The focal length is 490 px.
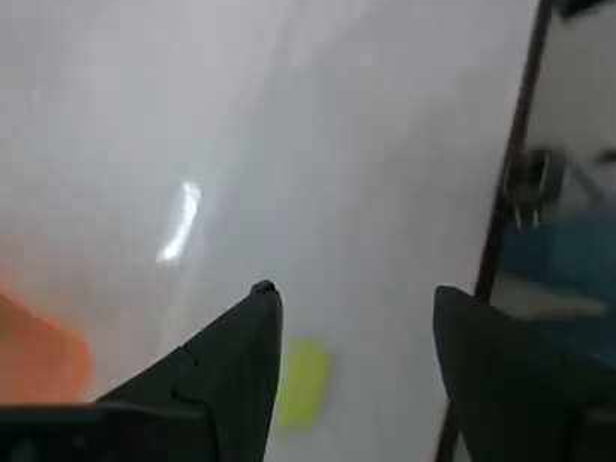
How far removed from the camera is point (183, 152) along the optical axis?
0.353m

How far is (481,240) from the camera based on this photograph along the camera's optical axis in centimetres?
46.5

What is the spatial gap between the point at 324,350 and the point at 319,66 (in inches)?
9.16

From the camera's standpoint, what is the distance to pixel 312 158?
0.395m

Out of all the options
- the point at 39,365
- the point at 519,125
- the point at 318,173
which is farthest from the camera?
the point at 519,125

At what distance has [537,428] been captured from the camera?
6.6cm

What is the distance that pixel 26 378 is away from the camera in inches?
12.04

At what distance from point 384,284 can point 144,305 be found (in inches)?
7.71

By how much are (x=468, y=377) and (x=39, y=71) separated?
1.102 feet

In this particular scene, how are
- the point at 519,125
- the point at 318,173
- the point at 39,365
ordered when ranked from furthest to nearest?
the point at 519,125, the point at 318,173, the point at 39,365

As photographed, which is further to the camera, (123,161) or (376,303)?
(376,303)

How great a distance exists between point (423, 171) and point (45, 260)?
0.310 meters

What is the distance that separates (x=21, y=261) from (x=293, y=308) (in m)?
0.189

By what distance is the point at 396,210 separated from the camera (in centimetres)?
42.7

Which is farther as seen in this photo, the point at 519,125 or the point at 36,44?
the point at 519,125

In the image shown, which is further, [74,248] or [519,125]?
[519,125]

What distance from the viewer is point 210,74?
36.4 cm

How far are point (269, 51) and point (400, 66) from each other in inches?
4.97

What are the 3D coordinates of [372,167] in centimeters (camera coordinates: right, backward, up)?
(5.6, -41.8, 5.5)

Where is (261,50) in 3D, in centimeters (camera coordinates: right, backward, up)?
(-3.7, -38.1, 14.3)

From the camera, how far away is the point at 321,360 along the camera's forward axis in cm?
38.9

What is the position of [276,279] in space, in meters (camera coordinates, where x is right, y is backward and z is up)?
(-0.024, -0.378, -0.038)

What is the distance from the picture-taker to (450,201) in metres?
0.452
